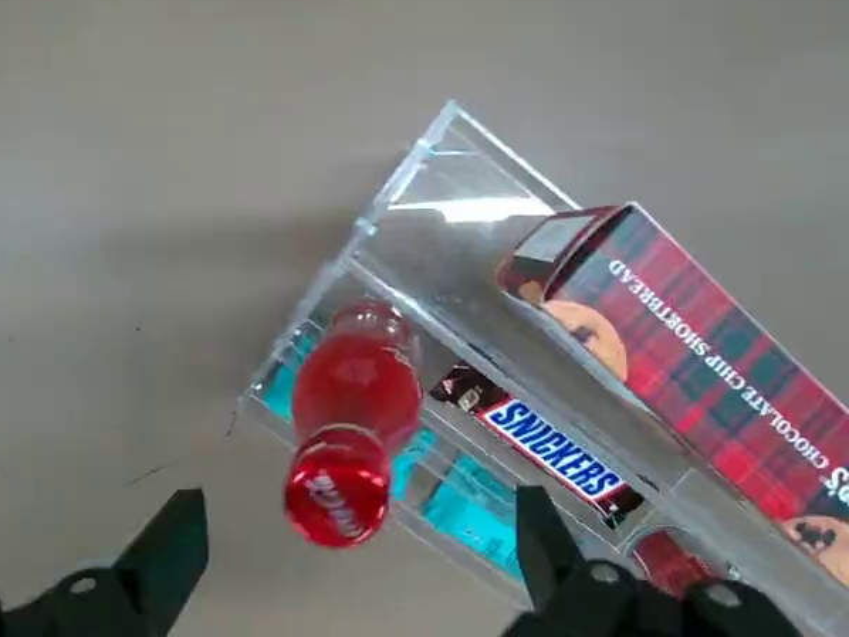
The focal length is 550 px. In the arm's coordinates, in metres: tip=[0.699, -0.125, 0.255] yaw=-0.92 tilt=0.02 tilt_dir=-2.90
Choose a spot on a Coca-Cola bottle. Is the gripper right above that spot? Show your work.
Coca-Cola bottle: pixel (348, 413)
Where the gripper would land: (366, 491)
Error right in the picture ≈ -0.008 m
Error up in the picture ≈ 0.013 m
Picture right, in the arm's axes = (cos(yaw), sin(yaw)) = (cos(-0.92), sin(-0.92)) = (0.606, -0.796)
Picture up, in the arm's axes = (-sin(yaw), cos(yaw)) = (0.796, 0.606)
Move = error right × picture right + error up × picture up = -0.008 × (0.606, -0.796) + 0.013 × (0.796, 0.606) = (0.005, 0.014) m
New position = tip + move = (0.699, -0.125) + (0.005, 0.014) = (0.704, -0.111) m
Distance to move = √(0.005² + 0.014²) = 0.015 m
Lined up (within 0.02 m)? 0.015 < 0.02, so yes
